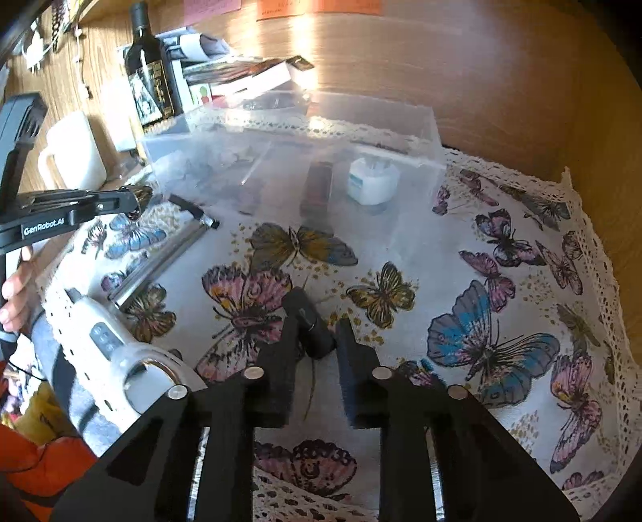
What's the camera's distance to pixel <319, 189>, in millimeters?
154 millimeters

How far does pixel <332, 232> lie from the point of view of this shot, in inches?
7.1 inches

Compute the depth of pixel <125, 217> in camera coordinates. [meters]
0.208 meters

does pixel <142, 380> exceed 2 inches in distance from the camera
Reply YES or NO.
YES

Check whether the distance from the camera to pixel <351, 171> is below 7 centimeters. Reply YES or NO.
NO

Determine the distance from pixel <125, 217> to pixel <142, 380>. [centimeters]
21.0 centimeters

